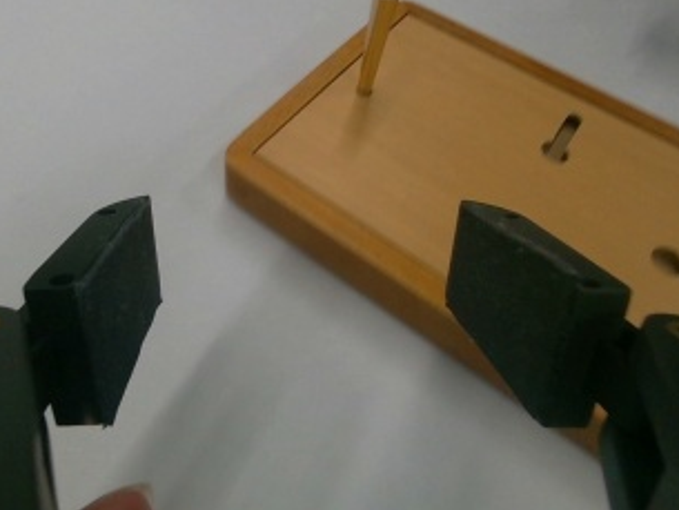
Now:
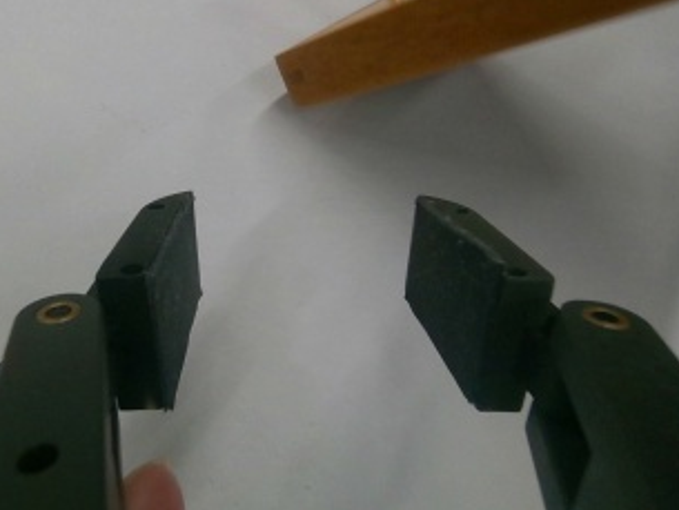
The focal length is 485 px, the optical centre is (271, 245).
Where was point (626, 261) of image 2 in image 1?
hidden
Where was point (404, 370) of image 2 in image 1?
[340, 457]
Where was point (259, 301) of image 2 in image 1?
[181, 399]
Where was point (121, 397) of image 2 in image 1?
on the gripper
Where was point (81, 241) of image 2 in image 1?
hidden
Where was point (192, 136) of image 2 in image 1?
hidden
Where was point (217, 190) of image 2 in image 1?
hidden
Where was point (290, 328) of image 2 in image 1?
[215, 425]
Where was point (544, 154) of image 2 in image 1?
hidden
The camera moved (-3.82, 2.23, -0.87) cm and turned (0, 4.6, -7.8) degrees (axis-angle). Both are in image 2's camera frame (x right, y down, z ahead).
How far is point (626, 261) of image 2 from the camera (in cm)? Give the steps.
Match in image 1: hidden, so can't triangulate
Depth ≈ 18.2 cm
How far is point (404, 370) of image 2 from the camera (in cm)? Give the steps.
Match in image 1: (340, 457)
Lens distortion: small
Without the rotation = (340, 457) rotated by (0, -4.6, 7.8) degrees = (272, 461)
Parallax in x = 272 - 404 = -132 px
Pixels from centre = 272 - 271 = 1 px
Depth = (focal length * move right - pixels from centre * move ahead) / parallax = (485 * (-3.82) - 1 * (-0.87)) / (-132) = (-1852.7 - (-0.87)) / (-132) = -1851.83 / (-132) = 14.0 cm
